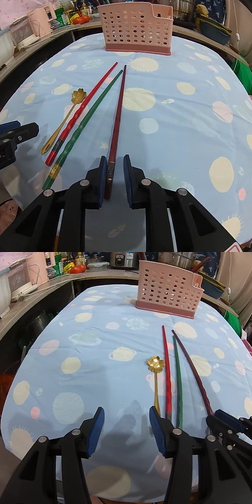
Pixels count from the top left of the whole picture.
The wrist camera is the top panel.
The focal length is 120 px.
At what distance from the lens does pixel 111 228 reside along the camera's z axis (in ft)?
0.279

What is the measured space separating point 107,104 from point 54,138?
9.1 cm

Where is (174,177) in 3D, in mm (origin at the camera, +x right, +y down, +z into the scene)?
(53, 54, 113)

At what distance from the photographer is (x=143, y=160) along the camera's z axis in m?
0.126

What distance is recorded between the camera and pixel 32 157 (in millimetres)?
128

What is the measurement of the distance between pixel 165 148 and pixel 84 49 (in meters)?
0.393

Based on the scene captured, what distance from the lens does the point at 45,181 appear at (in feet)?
0.358

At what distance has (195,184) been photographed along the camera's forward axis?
105 millimetres

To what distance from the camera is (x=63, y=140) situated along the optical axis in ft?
0.463

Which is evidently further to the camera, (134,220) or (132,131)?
(132,131)

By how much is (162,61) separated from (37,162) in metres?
0.311

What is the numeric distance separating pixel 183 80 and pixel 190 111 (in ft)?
0.253

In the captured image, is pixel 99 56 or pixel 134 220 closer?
pixel 134 220

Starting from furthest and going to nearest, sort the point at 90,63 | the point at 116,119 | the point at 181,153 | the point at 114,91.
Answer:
the point at 90,63 → the point at 114,91 → the point at 116,119 → the point at 181,153

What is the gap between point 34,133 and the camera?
0.116 metres

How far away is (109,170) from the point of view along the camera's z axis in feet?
0.387

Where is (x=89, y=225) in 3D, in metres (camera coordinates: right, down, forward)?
(-0.034, 0.101, 0.086)
